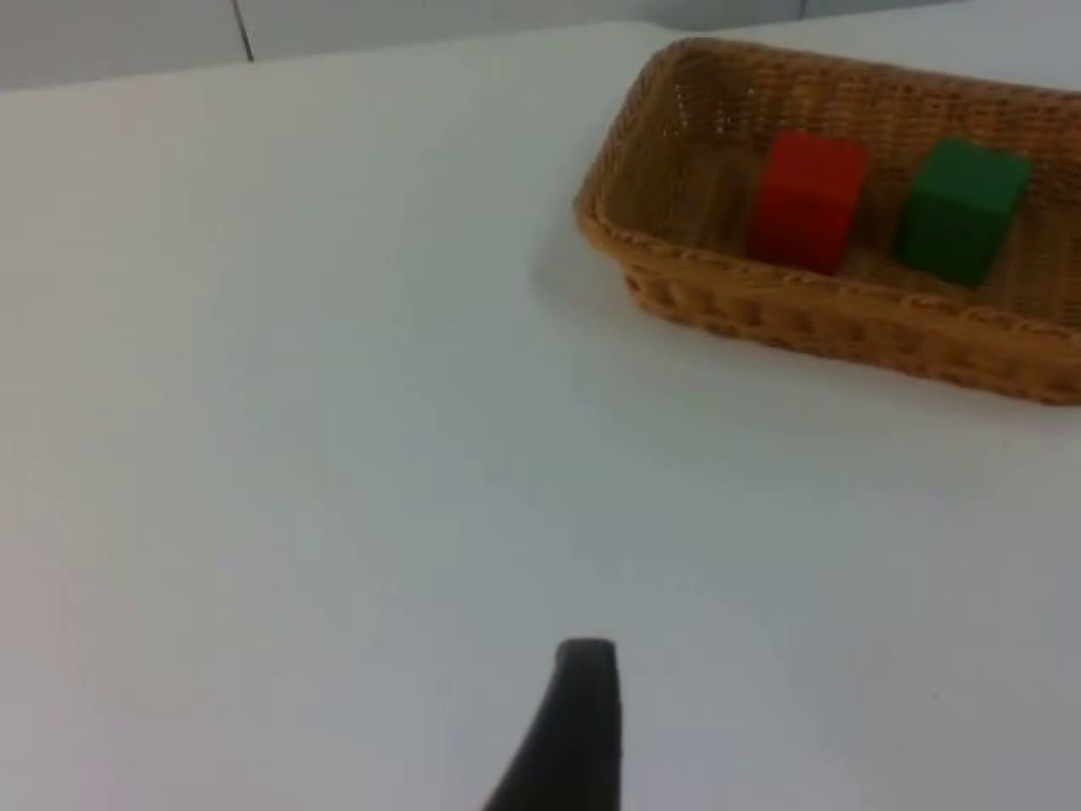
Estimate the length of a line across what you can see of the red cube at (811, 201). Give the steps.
Real size ≈ 4.8 cm
Opposite edges: (758, 187), (853, 213)
Size in pixels = √((853 - 758)² + (213 - 187)²) = 98 px
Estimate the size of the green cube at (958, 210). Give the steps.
Real size ≈ 6.6 cm
Opposite edges: (934, 274), (982, 148)
Size in pixels = √((982 - 934)² + (274 - 148)²) = 135 px
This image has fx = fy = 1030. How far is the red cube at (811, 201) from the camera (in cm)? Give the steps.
Depth = focal length × real size / size in pixels = 1030 × 4.8 / 98 = 50.4 cm
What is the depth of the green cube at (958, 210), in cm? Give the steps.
Depth = focal length × real size / size in pixels = 1030 × 6.6 / 135 = 50.4 cm
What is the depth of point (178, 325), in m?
0.557
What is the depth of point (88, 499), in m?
0.484
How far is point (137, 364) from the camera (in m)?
0.539
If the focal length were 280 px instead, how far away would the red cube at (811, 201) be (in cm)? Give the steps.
Depth = focal length × real size / size in pixels = 280 × 4.8 / 98 = 13.7 cm
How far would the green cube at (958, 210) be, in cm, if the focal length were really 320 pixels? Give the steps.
Depth = focal length × real size / size in pixels = 320 × 6.6 / 135 = 15.6 cm
